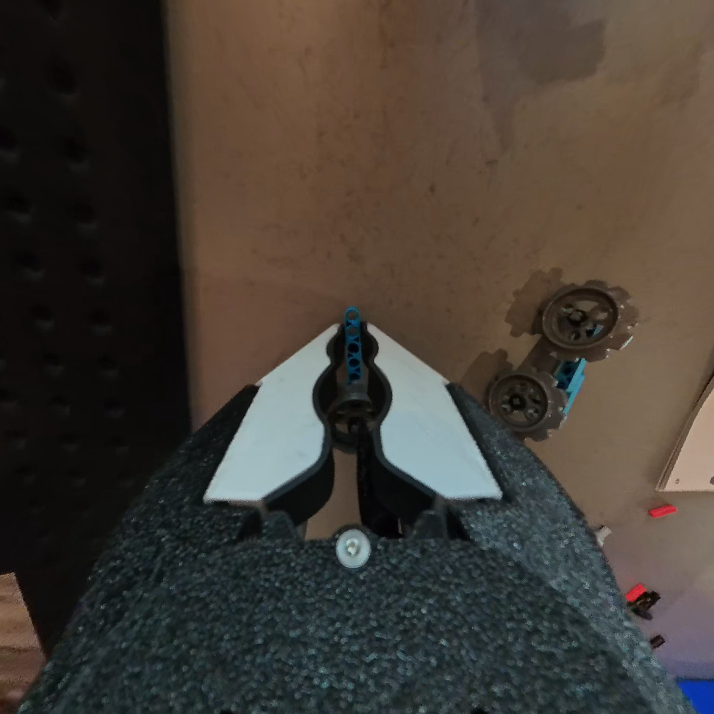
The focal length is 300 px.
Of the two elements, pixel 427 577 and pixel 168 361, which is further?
pixel 168 361

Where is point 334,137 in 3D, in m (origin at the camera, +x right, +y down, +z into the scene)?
(-0.010, -0.097, 0.132)

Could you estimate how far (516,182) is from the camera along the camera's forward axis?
0.463ft

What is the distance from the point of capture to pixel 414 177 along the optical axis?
13.9cm

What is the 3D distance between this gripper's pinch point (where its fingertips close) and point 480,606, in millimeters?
121

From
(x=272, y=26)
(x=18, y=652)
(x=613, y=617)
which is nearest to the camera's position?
(x=613, y=617)

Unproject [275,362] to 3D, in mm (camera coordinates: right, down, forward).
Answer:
(-45, 3, 165)

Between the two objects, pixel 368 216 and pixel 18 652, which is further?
pixel 18 652

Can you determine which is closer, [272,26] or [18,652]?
[272,26]

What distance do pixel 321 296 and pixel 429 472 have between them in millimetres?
110

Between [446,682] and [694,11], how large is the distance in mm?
238

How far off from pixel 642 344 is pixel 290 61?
0.227m

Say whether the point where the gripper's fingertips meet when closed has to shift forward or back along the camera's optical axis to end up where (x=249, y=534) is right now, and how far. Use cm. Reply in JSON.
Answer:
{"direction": "back", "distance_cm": 9.2}

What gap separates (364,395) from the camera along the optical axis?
0.449ft

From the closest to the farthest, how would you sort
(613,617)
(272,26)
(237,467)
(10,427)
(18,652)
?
(613,617) < (237,467) < (272,26) < (10,427) < (18,652)

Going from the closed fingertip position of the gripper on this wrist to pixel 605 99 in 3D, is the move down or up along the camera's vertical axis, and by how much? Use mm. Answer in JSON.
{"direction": "up", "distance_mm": 98}

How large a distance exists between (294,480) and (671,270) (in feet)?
0.702

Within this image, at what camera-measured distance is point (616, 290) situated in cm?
13.4

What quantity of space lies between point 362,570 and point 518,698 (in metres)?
0.024

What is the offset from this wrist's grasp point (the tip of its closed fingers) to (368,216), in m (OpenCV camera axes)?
(0.006, -0.052, -0.009)

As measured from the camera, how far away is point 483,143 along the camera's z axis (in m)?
0.135

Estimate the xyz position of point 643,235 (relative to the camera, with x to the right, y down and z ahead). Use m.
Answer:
(0.144, -0.061, 0.151)

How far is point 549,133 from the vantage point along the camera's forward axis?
13.5 cm

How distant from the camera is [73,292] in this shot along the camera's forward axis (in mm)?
130

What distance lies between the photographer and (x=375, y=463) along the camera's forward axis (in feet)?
0.246

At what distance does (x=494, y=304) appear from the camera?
0.525 feet

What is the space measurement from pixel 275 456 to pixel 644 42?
0.216m
